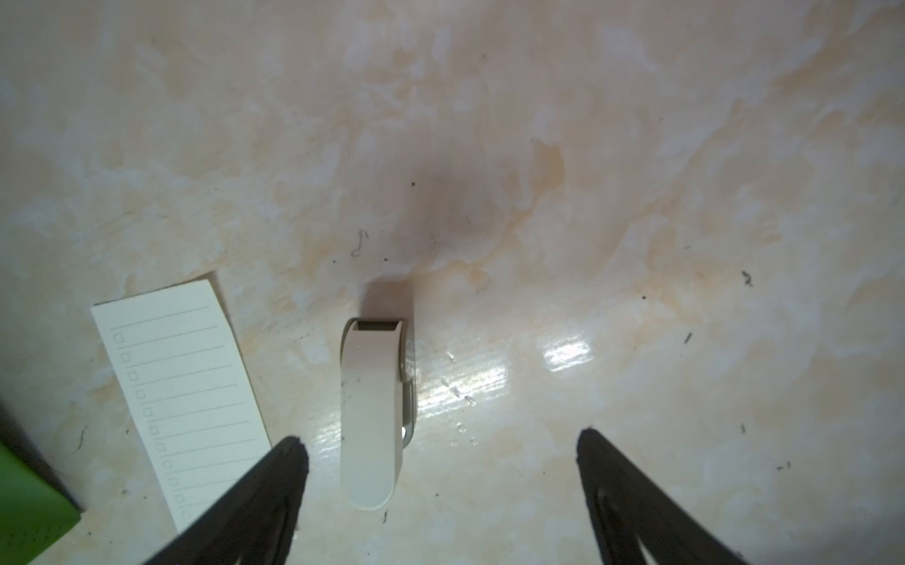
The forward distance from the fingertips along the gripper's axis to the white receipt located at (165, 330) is 7.0 centimetres.
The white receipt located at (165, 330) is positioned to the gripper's left.
